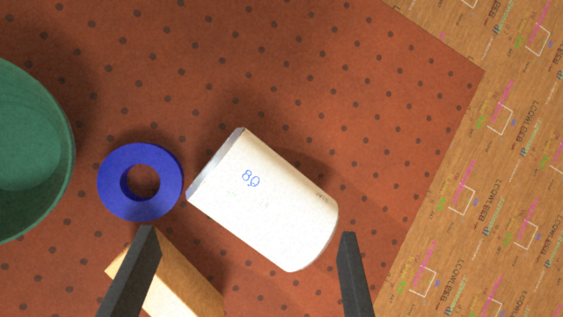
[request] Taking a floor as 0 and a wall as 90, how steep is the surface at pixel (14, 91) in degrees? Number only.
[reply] 54
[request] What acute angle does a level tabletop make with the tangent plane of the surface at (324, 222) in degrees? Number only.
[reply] 26
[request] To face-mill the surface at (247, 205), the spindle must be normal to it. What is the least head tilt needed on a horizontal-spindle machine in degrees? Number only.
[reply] 77
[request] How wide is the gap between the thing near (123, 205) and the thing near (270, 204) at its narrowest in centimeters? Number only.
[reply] 0.8
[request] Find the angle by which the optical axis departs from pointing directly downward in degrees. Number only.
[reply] 12
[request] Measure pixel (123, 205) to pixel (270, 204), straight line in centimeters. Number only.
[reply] 12.8
